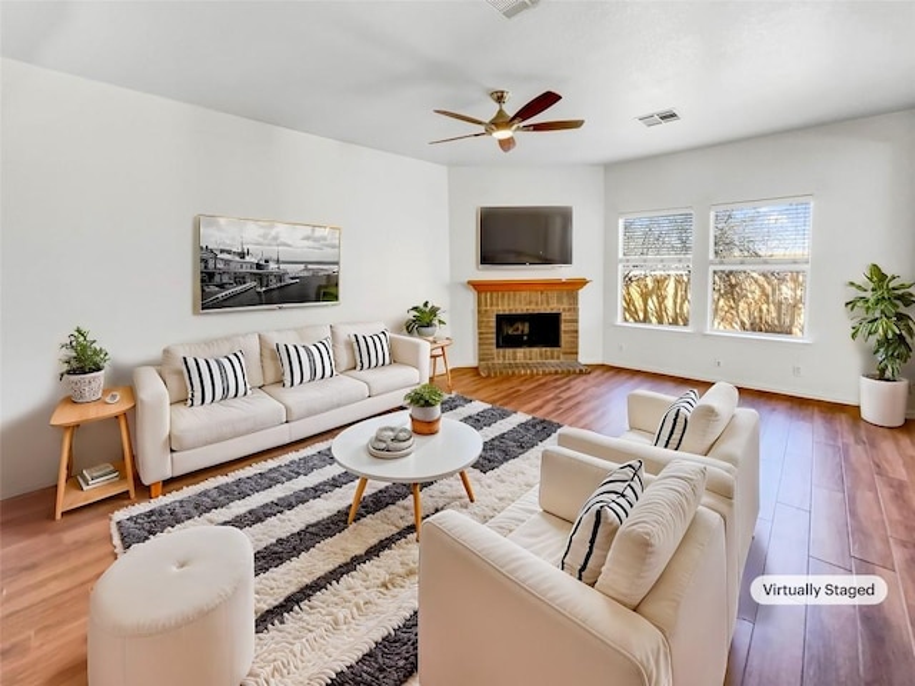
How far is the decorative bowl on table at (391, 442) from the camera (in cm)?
246.3
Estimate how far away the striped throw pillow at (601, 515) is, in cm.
126.2
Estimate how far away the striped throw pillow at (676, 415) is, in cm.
201.8
